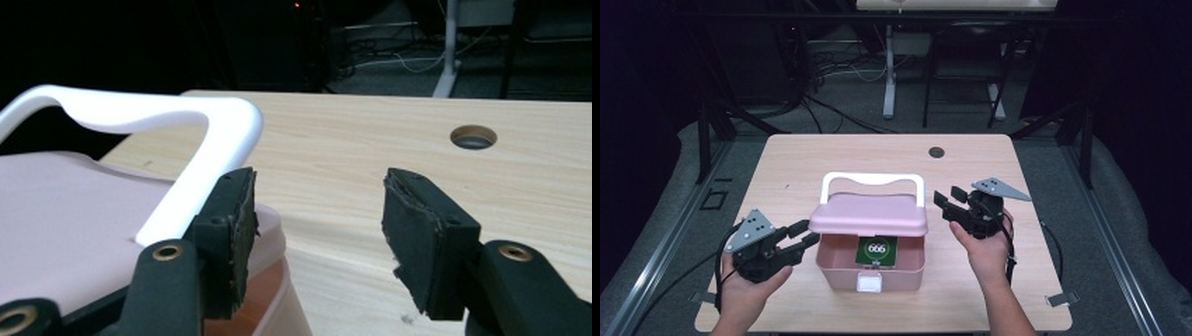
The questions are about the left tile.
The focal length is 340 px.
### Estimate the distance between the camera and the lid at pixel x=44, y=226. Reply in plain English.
The depth is 0.170 m.

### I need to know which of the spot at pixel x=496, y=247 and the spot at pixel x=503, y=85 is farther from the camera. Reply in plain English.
Looks like the spot at pixel x=503, y=85.

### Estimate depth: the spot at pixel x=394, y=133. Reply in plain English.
The camera is 0.448 m from the spot at pixel x=394, y=133.

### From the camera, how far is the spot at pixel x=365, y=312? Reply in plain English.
About 0.277 m from the camera.

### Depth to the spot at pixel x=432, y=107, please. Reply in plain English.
It's roughly 0.471 m from the lens.

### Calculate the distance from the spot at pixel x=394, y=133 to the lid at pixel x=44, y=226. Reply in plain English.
About 0.386 m.

